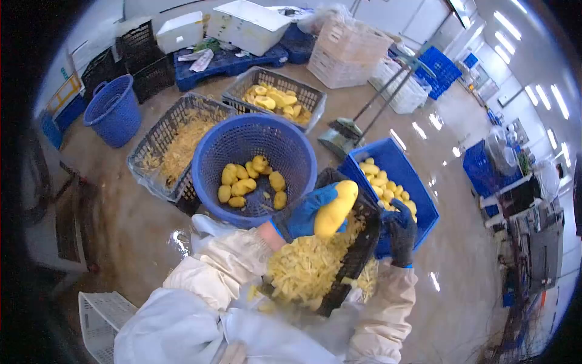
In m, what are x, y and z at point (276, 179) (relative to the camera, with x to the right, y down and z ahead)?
(-0.155, -0.082, 0.997)

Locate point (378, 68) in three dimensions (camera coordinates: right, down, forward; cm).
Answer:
(78.5, -134.4, 154.4)

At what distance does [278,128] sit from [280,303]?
68.1 centimetres

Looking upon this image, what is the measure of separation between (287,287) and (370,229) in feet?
1.46

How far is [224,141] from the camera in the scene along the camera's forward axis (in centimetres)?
72.4

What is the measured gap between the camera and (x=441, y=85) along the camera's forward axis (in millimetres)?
2013

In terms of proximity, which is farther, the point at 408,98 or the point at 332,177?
the point at 408,98

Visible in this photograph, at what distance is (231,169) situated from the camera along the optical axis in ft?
2.86

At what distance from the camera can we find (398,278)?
1.179 ft

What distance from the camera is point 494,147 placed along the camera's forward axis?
1.23 meters

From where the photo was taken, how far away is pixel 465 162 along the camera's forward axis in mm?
1708

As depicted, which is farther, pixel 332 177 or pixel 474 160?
pixel 474 160

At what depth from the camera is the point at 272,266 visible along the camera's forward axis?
1.859ft

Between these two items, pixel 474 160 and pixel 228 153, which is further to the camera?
pixel 474 160

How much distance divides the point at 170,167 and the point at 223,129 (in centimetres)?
47.4

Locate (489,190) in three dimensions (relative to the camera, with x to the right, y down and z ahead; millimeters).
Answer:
(2194, -44, 1397)

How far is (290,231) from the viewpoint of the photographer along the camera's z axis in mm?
359

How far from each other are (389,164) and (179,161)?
4.123 feet

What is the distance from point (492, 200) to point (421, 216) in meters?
1.53

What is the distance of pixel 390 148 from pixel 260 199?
836 mm

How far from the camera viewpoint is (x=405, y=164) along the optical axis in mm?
1034
